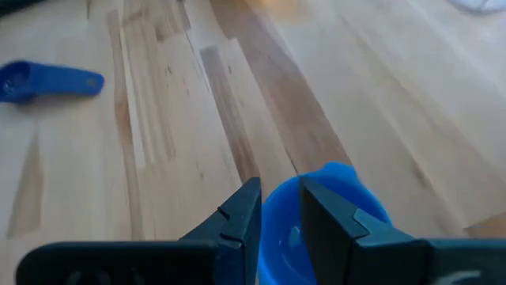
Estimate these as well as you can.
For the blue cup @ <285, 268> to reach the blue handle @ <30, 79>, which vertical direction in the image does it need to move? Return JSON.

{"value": "up"}

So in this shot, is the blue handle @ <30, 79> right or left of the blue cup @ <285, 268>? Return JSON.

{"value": "left"}

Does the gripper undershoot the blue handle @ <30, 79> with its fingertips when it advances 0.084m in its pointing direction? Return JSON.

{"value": true}

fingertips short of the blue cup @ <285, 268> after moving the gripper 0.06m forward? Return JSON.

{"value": false}

